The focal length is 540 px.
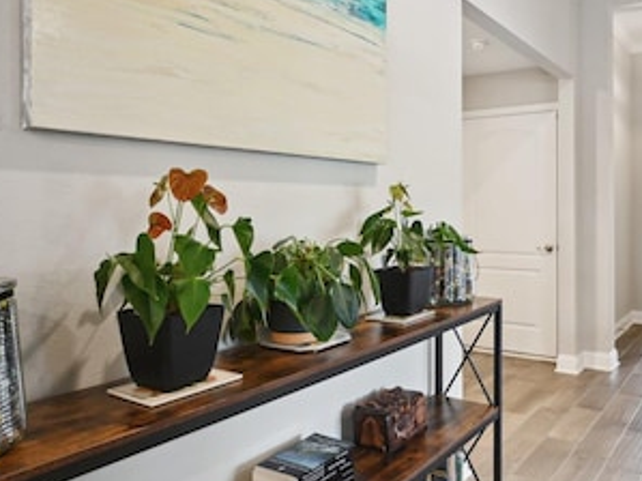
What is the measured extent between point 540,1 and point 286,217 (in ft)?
7.82

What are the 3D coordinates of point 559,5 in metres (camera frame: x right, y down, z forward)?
(1.56, -1.55, 3.18)

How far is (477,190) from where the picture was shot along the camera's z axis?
4208 mm

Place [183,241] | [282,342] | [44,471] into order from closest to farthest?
[44,471], [183,241], [282,342]

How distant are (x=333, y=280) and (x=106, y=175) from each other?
0.52 meters

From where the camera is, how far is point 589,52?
3.47 m

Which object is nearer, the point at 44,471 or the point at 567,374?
the point at 44,471

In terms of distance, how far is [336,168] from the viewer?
1.66 metres

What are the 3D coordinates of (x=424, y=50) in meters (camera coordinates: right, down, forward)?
(0.40, -0.73, 1.98)

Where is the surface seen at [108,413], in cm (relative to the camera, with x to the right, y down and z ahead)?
(-33, 28, 102)

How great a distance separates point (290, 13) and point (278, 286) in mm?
734

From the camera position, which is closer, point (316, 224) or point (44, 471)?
point (44, 471)

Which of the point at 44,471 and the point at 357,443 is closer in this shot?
the point at 44,471

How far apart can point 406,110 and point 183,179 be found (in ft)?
3.54

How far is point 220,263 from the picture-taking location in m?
1.41

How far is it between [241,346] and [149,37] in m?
0.73

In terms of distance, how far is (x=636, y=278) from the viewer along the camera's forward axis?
4.91m

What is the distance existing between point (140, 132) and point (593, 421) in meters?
2.71

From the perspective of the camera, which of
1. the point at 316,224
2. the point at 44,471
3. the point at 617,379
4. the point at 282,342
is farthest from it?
the point at 617,379

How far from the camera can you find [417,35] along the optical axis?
6.38 ft

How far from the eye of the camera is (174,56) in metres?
1.24

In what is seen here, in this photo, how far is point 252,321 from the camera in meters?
1.40

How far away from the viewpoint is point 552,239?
376cm
